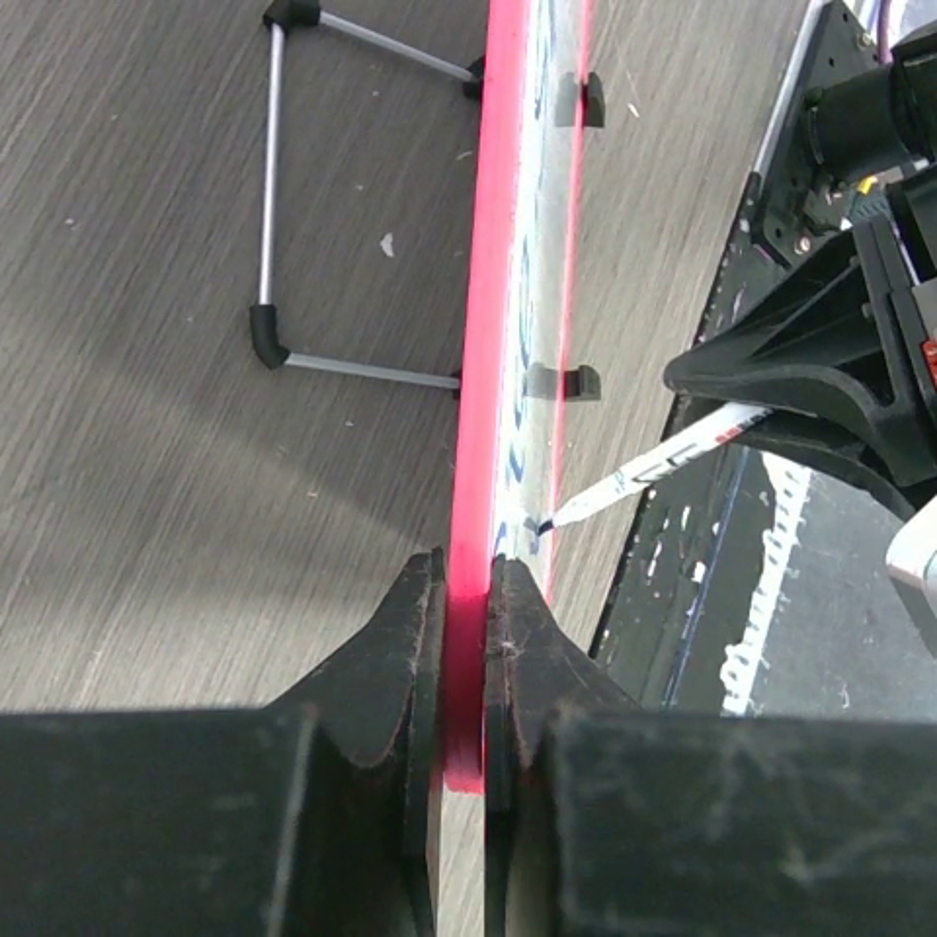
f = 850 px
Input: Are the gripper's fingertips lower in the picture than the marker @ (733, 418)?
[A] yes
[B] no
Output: A
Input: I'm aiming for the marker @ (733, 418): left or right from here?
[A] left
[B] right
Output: B
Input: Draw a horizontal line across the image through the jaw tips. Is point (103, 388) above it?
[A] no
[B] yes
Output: B
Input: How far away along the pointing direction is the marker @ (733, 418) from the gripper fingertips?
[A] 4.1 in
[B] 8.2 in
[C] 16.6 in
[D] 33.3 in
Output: A
